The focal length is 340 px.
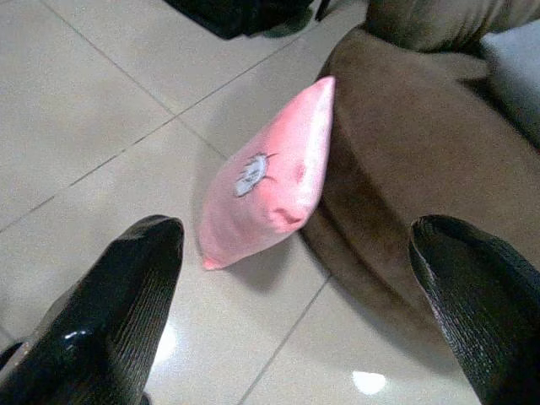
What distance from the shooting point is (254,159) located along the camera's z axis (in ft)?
1.71

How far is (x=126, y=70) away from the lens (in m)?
0.91

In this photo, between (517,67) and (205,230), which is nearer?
(517,67)

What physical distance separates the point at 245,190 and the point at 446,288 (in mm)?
428

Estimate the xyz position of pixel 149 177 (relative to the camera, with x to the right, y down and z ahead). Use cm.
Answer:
(-27.4, -4.7, 78.8)

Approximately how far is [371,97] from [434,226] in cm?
50.4

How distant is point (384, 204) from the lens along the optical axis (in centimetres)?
51.5

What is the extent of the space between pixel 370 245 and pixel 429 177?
16.0cm

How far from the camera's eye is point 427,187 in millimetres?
482

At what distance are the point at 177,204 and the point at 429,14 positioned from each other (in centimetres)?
61.4

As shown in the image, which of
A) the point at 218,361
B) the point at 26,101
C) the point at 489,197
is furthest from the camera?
the point at 26,101

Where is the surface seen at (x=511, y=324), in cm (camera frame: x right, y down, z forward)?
(4.6, 2.4, 6.4)

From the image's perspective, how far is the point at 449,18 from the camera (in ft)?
2.01

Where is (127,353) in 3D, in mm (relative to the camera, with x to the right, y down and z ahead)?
(-27, 29, 65)

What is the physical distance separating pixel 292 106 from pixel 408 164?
19.7cm

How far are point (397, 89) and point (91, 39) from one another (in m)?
0.83

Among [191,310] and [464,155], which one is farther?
[191,310]

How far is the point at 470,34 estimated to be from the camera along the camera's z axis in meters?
0.67

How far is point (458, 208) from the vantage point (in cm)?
46.8

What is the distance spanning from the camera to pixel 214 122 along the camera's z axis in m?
0.91

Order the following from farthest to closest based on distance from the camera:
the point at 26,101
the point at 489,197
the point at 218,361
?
the point at 26,101, the point at 218,361, the point at 489,197

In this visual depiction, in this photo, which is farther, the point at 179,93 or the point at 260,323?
the point at 179,93

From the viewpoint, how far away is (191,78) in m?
0.96
